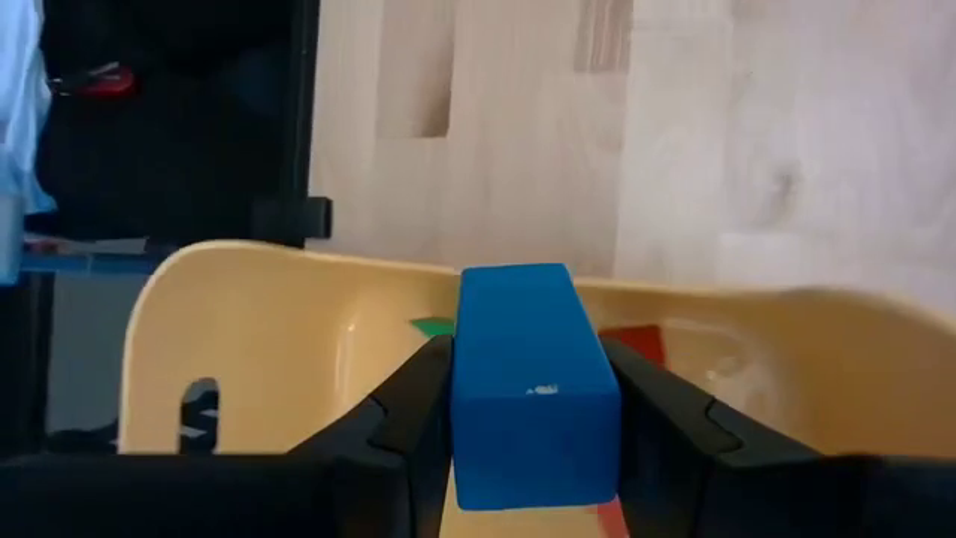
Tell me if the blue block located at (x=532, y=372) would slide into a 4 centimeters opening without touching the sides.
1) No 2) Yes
2)
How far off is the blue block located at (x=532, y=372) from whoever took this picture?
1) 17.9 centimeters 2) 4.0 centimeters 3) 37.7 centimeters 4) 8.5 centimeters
4)
